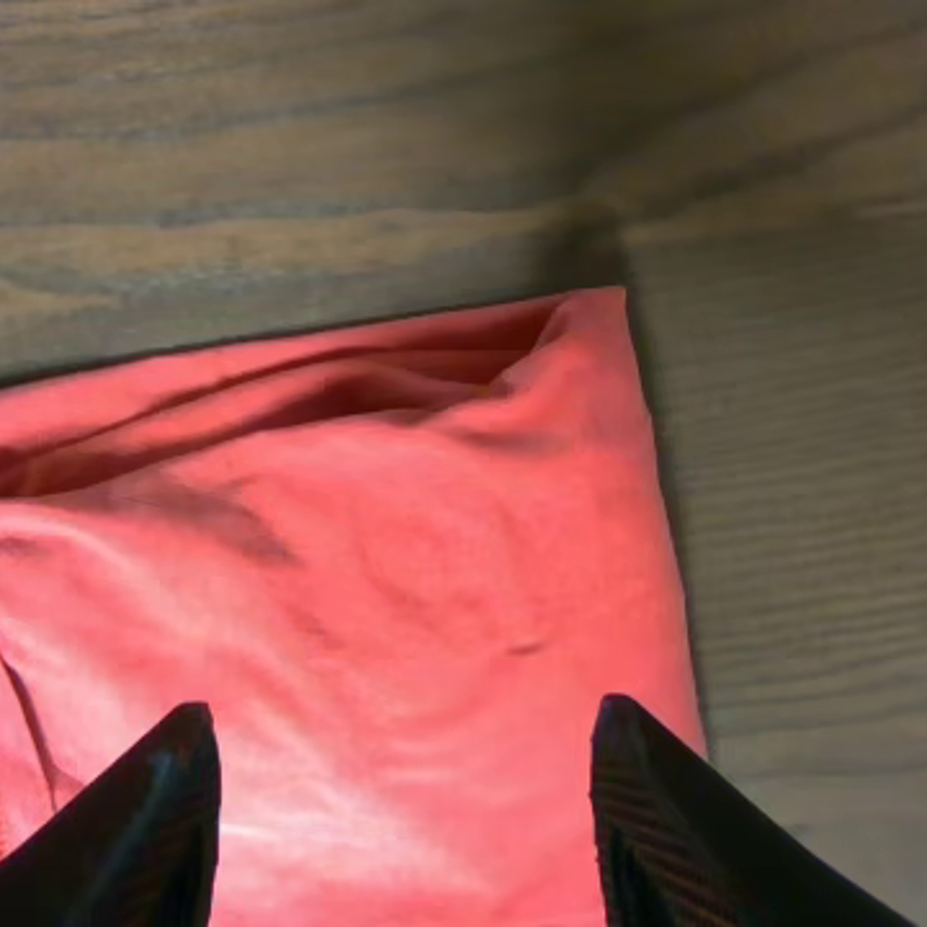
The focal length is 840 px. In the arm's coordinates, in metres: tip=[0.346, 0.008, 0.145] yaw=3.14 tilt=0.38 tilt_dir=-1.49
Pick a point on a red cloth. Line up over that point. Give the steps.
Red cloth: at (318, 529)
Spot straight below the gripper: (417, 557)
Error right in the picture ≈ -0.028 m
Error up in the picture ≈ 0.008 m
Picture right, in the arm's axes = (cos(yaw), sin(yaw)) = (cos(3.14), sin(3.14)) = (-1.000, 0.002)
Picture up, in the arm's axes = (-sin(yaw), cos(yaw)) = (-0.002, -1.000)
Move = error right × picture right + error up × picture up = -0.028 × (-1.000, 0.002) + 0.008 × (-0.002, -1.000) = (0.028, -0.008) m
Target = tip + move = (0.346, 0.008) + (0.028, -0.008) = (0.374, 0.000) m
Length of the move = √(0.028² + (-0.008)²) = 0.029 m
Lined up before moving (within 0.02 m)? 0.029 ≥ 0.02, so no
